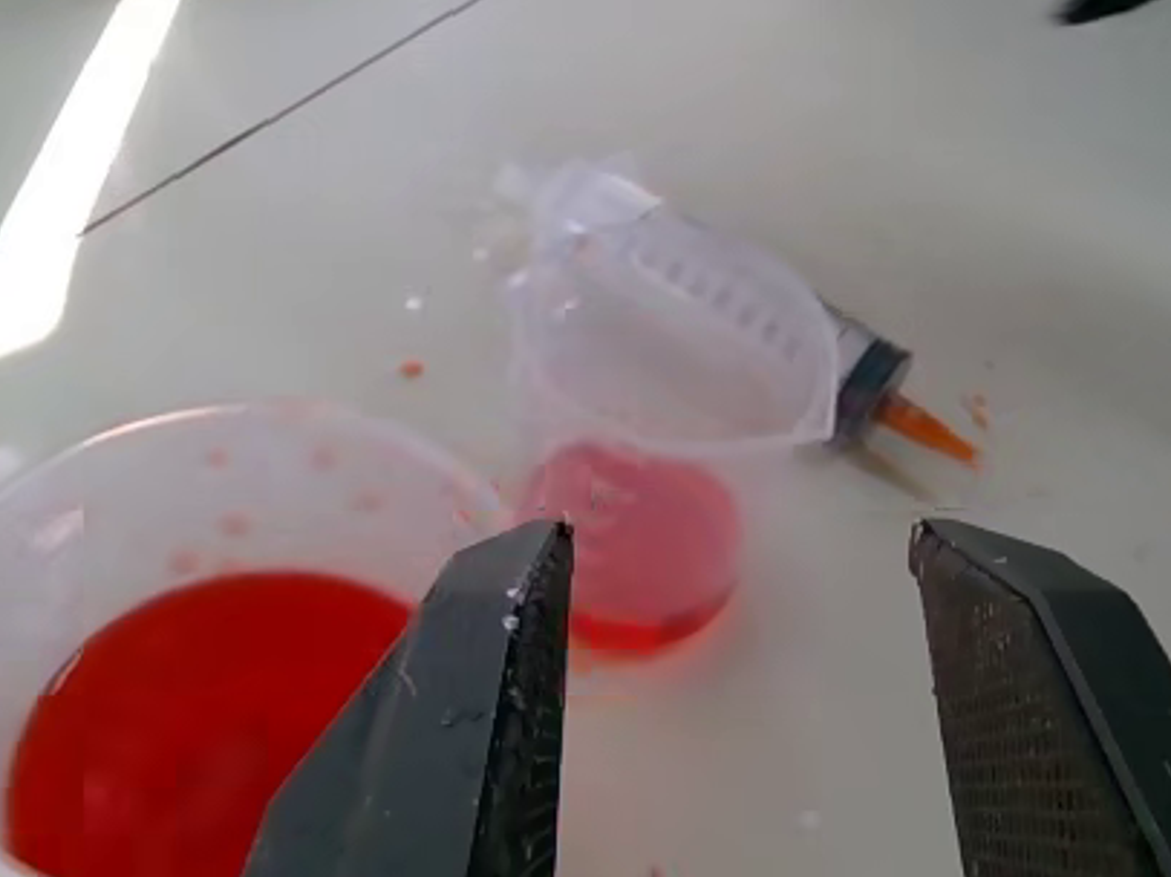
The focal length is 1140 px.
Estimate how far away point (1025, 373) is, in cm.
40.4
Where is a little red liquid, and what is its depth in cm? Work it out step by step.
Position in the image: (615, 506)
Opposite edges: (605, 449), (683, 639)
Size in the image = √((683 - 605)² + (639 - 449)²) = 205 px
Real size ≈ 5.4 cm
Distance from the camera = focal length · real size / size in the image = 1140 · 5.4 / 205 = 30.0 cm
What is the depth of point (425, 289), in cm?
37.5
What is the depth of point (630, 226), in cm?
40.8
